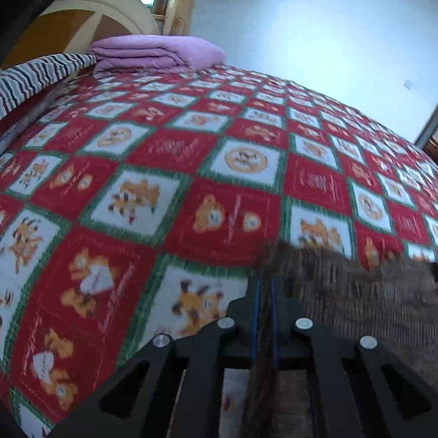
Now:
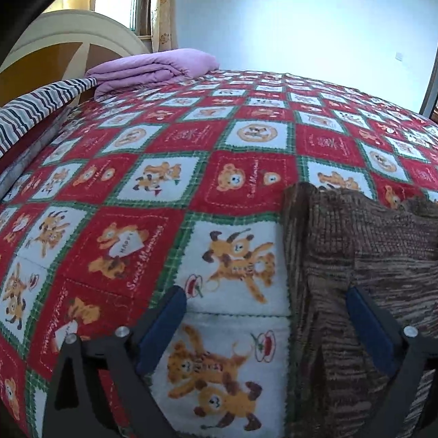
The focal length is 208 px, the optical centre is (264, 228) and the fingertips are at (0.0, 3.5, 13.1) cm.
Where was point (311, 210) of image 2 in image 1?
[285, 275]
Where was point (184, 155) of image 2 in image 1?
[165, 175]
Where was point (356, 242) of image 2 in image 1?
[325, 313]
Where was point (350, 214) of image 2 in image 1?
[326, 284]
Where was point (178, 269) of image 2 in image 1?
[147, 319]
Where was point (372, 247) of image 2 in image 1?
[340, 318]
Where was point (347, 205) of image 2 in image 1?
[324, 273]
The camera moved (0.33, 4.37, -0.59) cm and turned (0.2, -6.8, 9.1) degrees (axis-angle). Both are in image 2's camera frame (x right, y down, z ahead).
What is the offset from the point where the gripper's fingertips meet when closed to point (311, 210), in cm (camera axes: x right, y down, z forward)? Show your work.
In image 1: (285, 275)
Lens distortion: small
Corrected for the turn = (285, 275) rotated by (-0.2, 6.8, -9.1) degrees = (318, 271)
Disparity in y = 271 - 210 = 61 px
Pixels from centre = 271 - 228 = 43 px
Depth = (focal length · move down - pixels from centre · move ahead) / disparity = (208 · 4.37 - 43 · (-0.59)) / 61 = (908.96 - (-25.37)) / 61 = 934.33 / 61 = 15.3 cm
Right of the camera = (x - centre x) · depth / focal length = (311 - 264) · 15.3 / 208 = 3.5 cm
Down from the camera = (y - centre y) · depth / focal length = (210 - 228) · 15.3 / 208 = -1.3 cm
From the fingertips = (right, down, depth) - fingertips = (3.5, -1.3, 15.3) - (0.0, 3.5, 13.1) = (3.5, -4.8, 2.2) cm
Between the fingers? no
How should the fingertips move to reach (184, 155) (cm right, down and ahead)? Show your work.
In image 1: (165, 175)
Lens distortion: too large to triangulate
Depth by eye ≈ 21.5 cm
Right of the camera ≈ -9.2 cm
Down from the camera ≈ -8.4 cm
From the fingertips = (right, down, depth) - fingertips = (-9.2, -8.4, 21.5) - (0.0, 3.5, 13.1) = (-9.2, -11.9, 8.4) cm
Between the fingers? no
